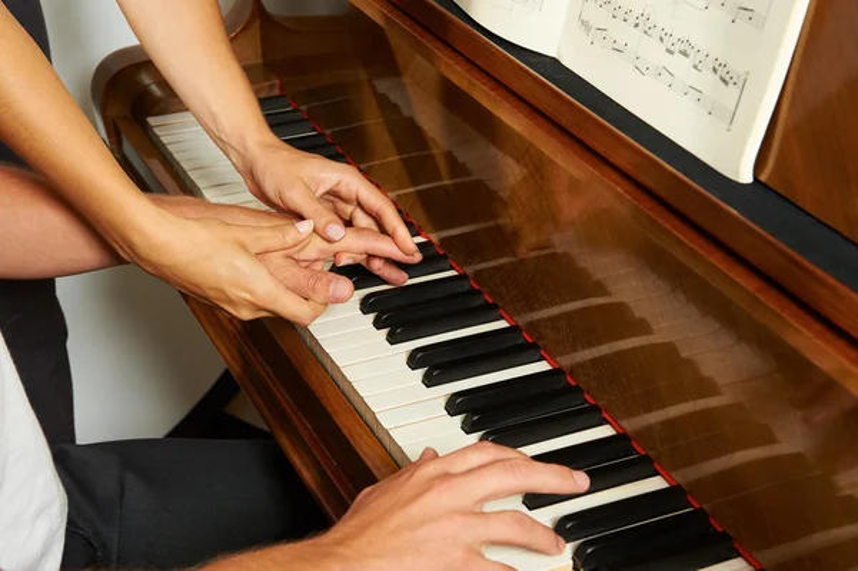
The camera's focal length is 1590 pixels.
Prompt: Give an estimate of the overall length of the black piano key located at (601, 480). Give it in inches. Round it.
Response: 3 inches.

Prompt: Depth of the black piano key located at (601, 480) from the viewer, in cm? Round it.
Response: 99 centimetres.

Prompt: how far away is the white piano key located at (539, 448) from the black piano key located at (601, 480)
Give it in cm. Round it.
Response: 5 centimetres.

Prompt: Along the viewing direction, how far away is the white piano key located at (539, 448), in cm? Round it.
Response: 102 centimetres.

